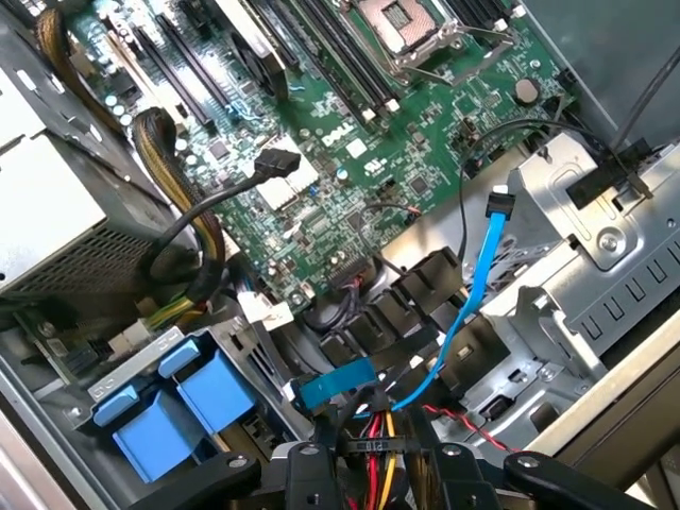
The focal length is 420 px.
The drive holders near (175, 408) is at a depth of 183 millimetres.
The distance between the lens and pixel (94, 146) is 228 millimetres.
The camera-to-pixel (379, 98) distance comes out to 319 millimetres.
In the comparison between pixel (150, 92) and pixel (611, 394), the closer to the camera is pixel (611, 394).
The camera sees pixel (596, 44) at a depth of 318 millimetres.
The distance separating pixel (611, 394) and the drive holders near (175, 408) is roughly 189 millimetres.
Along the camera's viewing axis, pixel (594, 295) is 254 millimetres out.
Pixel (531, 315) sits 216 millimetres from the camera.
